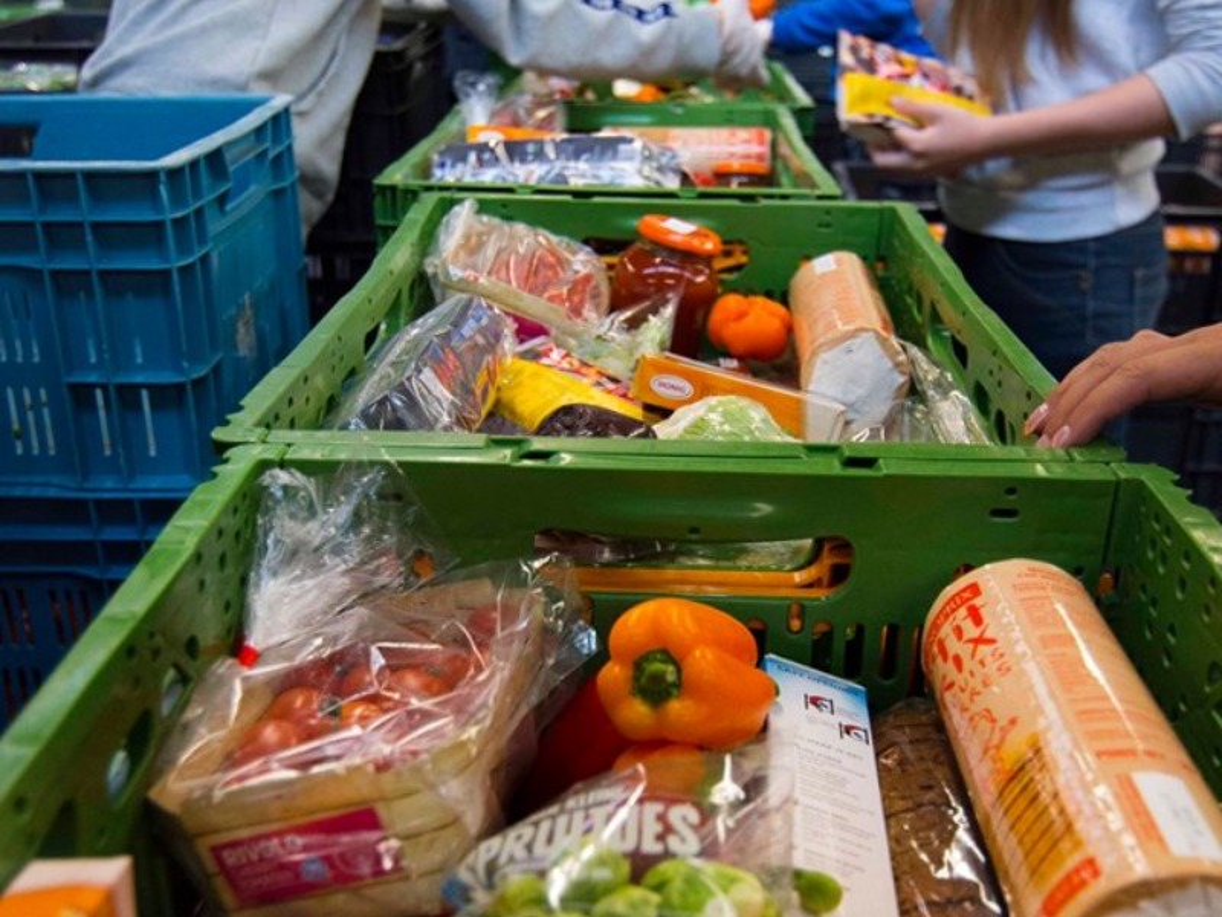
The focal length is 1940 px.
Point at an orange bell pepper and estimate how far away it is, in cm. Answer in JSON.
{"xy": [683, 676], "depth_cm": 97.0}
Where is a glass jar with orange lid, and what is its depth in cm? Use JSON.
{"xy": [669, 274], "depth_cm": 143.3}
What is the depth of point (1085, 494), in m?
1.023
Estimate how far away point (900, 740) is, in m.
1.022
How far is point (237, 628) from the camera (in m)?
1.003
